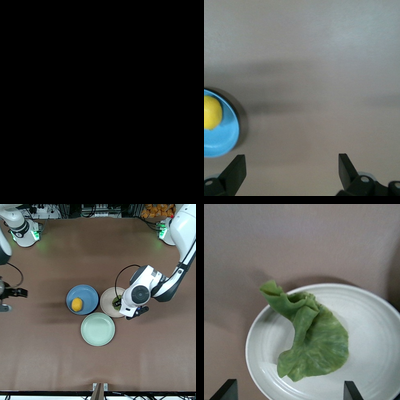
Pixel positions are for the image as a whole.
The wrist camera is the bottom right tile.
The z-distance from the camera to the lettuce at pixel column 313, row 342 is 222 mm.
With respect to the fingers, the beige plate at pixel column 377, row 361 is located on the right.
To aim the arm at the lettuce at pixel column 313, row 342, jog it 23 mm to the right and 31 mm up.
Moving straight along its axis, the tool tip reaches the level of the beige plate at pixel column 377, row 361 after 67 mm.
